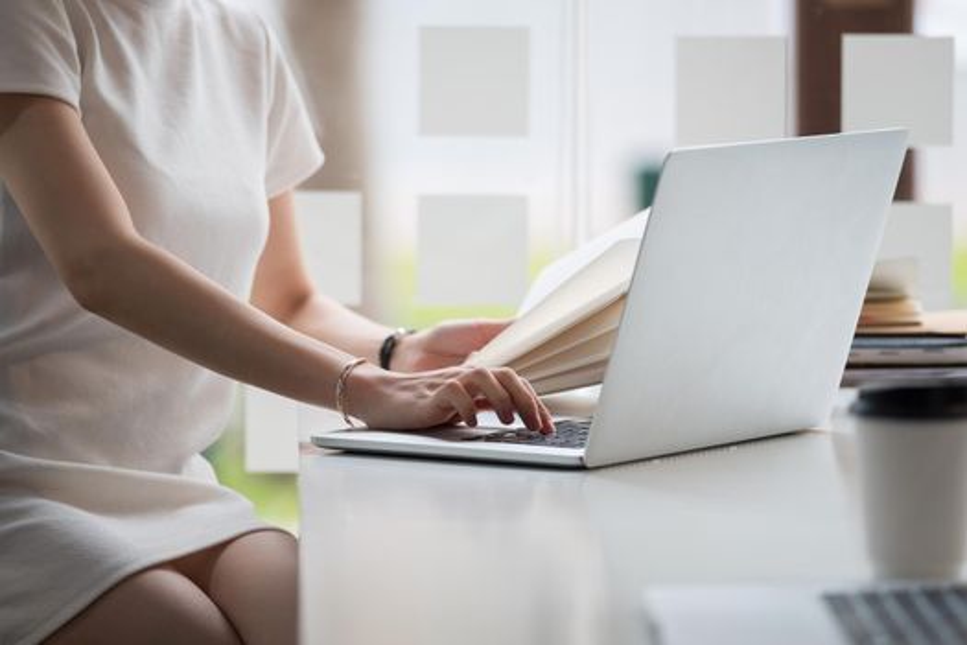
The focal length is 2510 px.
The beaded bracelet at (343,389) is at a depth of 1.78 meters.
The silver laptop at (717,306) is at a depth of 1.64 meters.
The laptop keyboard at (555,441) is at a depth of 1.70 meters.
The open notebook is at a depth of 1.79 meters.
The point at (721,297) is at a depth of 1.63 meters.
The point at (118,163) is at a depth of 1.99 meters.
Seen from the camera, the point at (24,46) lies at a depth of 1.92 meters.
